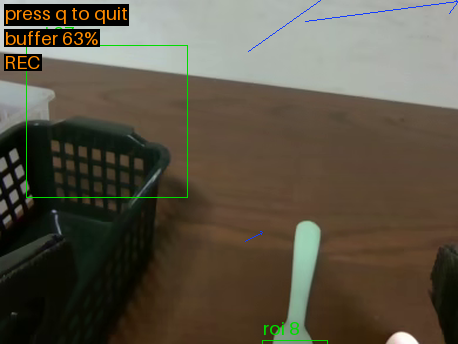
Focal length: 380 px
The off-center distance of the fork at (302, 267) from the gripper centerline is 4.1 cm right.
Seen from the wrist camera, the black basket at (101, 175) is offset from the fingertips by 12.9 cm left.
